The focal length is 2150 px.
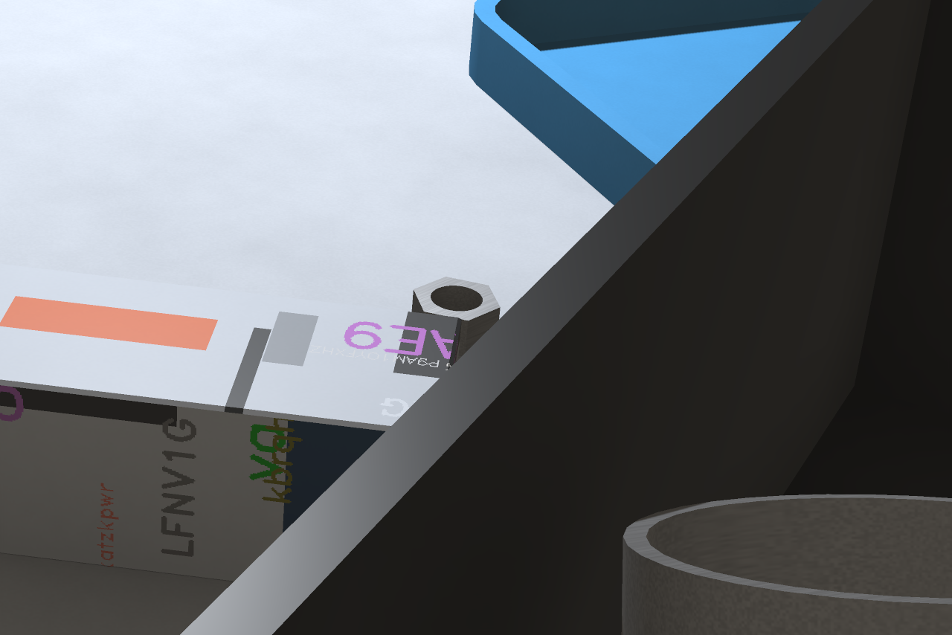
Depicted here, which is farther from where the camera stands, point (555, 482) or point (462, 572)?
point (555, 482)

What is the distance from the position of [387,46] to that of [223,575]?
11.43 inches

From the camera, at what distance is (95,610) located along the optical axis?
1.396ft

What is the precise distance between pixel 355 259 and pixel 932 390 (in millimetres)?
152

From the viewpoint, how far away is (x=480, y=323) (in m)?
0.522

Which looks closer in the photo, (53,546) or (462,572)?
(462,572)

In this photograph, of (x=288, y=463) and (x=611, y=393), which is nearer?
(x=611, y=393)

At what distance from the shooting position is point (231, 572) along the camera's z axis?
435 mm

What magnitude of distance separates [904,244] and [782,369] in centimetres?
7.7

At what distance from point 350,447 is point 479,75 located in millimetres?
268

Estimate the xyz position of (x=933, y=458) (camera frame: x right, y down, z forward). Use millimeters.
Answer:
(105, 32, 495)

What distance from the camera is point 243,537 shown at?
431 millimetres

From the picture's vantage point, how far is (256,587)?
239mm

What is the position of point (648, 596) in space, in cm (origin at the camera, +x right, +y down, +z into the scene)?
(2.1, 3.5, 26.8)

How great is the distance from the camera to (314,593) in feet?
0.787

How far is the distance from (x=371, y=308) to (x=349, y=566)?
210mm

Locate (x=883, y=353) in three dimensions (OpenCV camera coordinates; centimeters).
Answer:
(9.7, 0.9, 51.4)

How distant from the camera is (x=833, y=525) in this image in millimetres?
314

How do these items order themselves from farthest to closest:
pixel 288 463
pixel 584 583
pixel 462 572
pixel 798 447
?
pixel 798 447 > pixel 288 463 > pixel 584 583 > pixel 462 572

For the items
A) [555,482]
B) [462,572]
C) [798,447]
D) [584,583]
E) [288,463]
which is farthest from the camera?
[798,447]

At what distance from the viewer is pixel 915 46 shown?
471mm

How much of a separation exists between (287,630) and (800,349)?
233 millimetres

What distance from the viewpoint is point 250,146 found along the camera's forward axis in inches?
24.26
